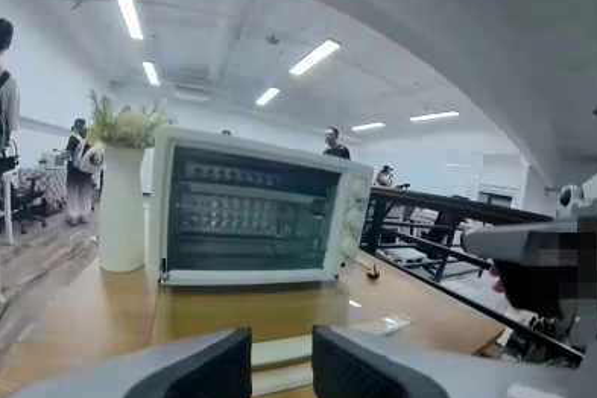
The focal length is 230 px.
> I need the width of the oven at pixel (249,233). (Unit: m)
0.255 meters.
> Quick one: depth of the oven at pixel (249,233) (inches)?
17.1 inches.
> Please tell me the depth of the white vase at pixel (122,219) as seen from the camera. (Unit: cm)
37.1 centimeters.
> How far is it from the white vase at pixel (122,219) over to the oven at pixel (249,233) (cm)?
24.2 centimeters.
